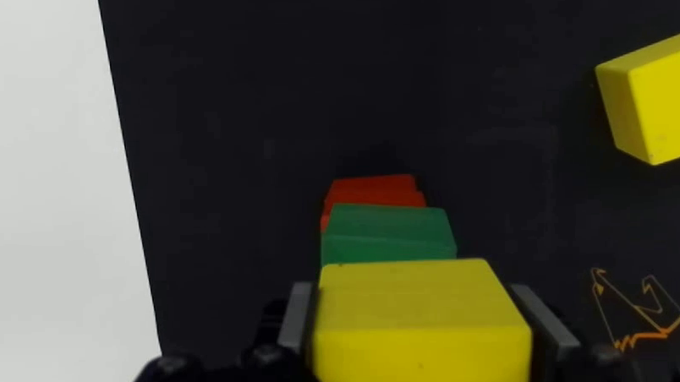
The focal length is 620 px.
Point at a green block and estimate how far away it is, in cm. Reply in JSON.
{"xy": [375, 232], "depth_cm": 24.2}
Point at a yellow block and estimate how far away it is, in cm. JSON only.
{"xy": [679, 93], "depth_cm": 29.0}
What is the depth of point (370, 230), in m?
0.247
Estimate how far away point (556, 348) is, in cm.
13.0
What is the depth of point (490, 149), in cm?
36.8
